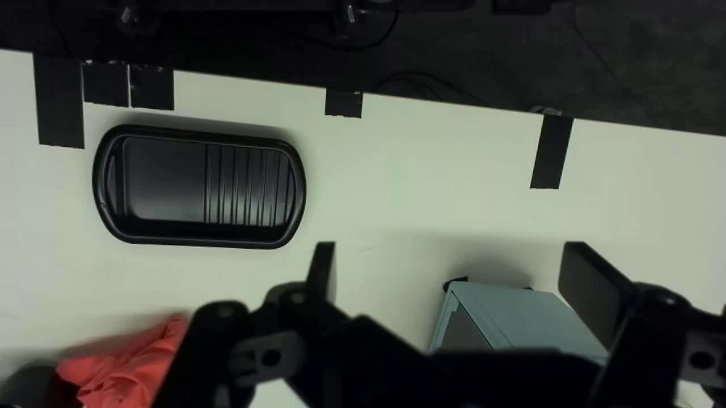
How far away from the viewer does the black tray at pixel [164, 182] sit? Report lengths in centimeters. Answer: Approx. 54.3 cm
what is distance of pixel [120, 150] to the camera
Report lengths in centimeters. Answer: Approx. 51.7 cm
What's the z-distance of pixel [80, 127] from the camera? Report lengths in centimeters. Answer: Approx. 51.2 cm
